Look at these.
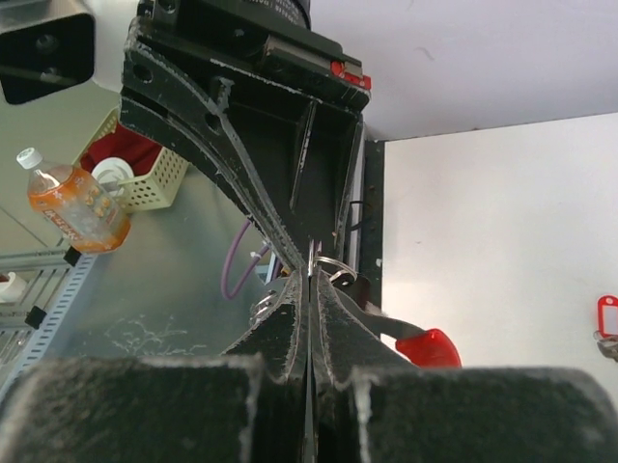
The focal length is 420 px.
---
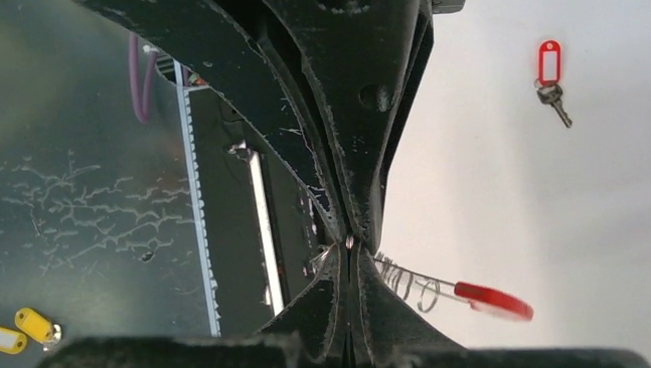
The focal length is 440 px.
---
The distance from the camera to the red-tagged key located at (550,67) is 0.456 meters.
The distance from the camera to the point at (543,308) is 0.419 meters.
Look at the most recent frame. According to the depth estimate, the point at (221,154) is 0.488 meters from the camera.
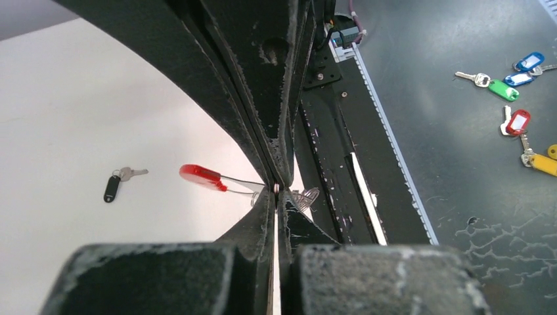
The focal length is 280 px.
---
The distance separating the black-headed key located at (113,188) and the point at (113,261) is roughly 0.530 meters.
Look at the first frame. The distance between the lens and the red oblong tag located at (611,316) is 0.433 meters.
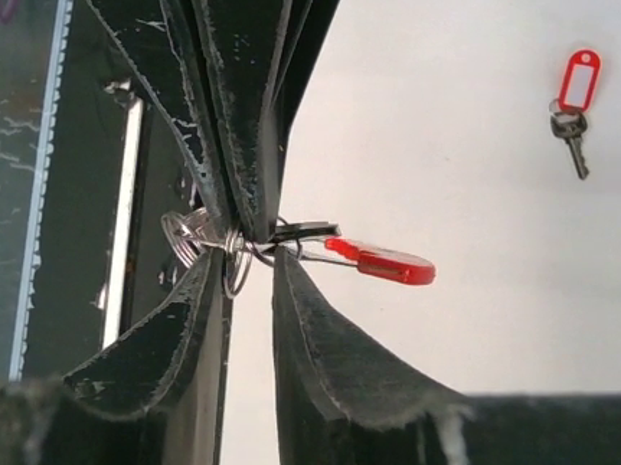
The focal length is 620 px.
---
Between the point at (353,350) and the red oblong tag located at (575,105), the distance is 0.445 meters.
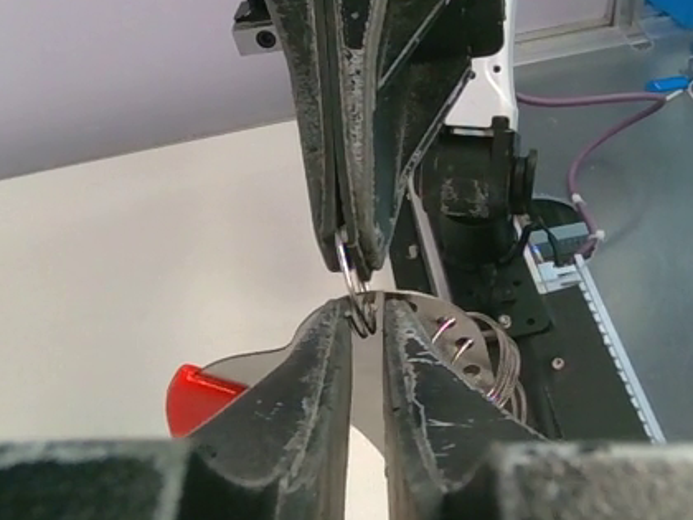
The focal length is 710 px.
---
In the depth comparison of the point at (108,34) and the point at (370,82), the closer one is the point at (370,82).
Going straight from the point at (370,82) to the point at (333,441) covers 0.080 meters.
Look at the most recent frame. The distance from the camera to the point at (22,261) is 0.723 meters.
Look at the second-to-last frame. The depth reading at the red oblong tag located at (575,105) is 0.476 meters.
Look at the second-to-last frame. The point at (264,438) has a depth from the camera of 0.458 meters.
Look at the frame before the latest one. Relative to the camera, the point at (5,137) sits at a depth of 0.468 meters.
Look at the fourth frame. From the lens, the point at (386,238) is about 0.472 meters away.
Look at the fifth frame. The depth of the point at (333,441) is 0.088 meters.
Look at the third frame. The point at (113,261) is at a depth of 0.033 meters.
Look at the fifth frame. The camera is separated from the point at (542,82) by 0.770 meters.
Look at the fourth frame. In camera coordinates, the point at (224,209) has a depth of 0.145 meters.
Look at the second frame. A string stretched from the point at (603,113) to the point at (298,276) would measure 0.368 meters.
